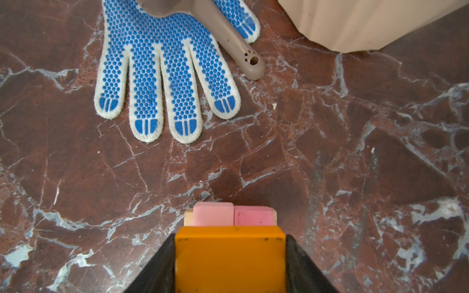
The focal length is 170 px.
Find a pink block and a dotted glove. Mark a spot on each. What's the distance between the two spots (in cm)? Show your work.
Pink block: pixel (212, 214), depth ≈ 11.9 cm
Dotted glove: pixel (162, 45), depth ≈ 15.5 cm
Difference in the image plane ≈ 14.4 cm
Depth difference = 15.5 - 11.9 = 3.6 cm
Distance = √(difference in the image plane² + depth difference²) = √(14.4² + 3.6²) = 14.8 cm
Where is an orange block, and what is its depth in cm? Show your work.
Pixel: (232, 259)
Edge pixels: (176, 260), (285, 259)
Size in the image = √((285 - 176)² + (260 - 259)²) = 109 px
True size ≈ 5.6 cm
Depth = focal length · true size / size in the image = 170 · 5.6 / 109 = 8.7 cm
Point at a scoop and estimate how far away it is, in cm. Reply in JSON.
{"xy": [218, 29], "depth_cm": 15.3}
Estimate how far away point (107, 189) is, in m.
0.146
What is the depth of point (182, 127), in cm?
14.8
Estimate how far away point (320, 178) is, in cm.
15.4
